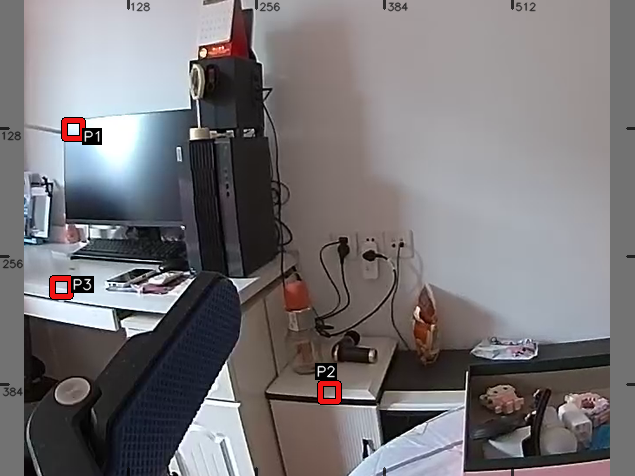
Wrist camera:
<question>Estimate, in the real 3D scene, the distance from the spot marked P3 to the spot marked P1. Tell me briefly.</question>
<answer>Around 0.63 m, point to point.</answer>
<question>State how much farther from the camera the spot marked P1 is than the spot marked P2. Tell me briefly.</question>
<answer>It's 0.36 m deeper.</answer>
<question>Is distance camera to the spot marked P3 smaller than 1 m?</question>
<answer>no</answer>
